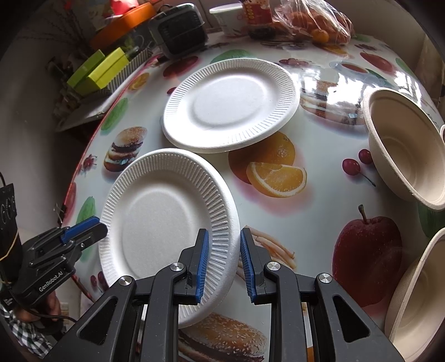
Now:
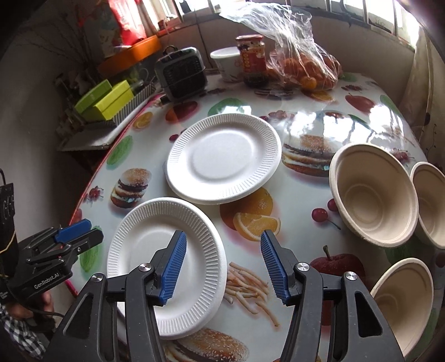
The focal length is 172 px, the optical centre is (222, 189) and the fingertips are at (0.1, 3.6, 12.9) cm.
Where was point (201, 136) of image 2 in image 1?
[203, 84]
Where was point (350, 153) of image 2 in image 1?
[380, 97]
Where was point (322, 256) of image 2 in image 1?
[358, 218]
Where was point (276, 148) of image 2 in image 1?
[293, 89]
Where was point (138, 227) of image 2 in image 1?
[131, 189]
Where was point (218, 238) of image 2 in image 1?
[228, 195]
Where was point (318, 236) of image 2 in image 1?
[351, 192]
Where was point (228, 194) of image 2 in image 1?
[239, 138]
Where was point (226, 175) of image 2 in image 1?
[235, 120]
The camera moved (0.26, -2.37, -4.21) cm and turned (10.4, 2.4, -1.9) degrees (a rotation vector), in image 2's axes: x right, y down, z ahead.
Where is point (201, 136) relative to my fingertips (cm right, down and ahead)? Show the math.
Same point in image 1: (203, 84)
Lens distortion: too large to triangulate
Depth ≈ 28.3 cm
Right of the camera ≈ -3.5 cm
Down from the camera ≈ -9.0 cm
Offset = (right, down, depth) - fingertips = (-3.5, -9.0, 28.3) - (0.1, 3.6, 12.9) = (-3.6, -12.6, 15.4) cm
If I closed now, would that point be between the fingertips? no
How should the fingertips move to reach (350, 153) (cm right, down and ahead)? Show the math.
Same point in image 1: (380, 97)
Lens distortion: too large to triangulate
Depth ≈ 15.8 cm
Right of the camera ≈ 15.3 cm
Down from the camera ≈ -4.3 cm
Offset = (right, down, depth) - fingertips = (15.3, -4.3, 15.8) - (0.1, 3.6, 12.9) = (15.2, -7.9, 2.9) cm
If I closed now, would that point be between the fingertips? no
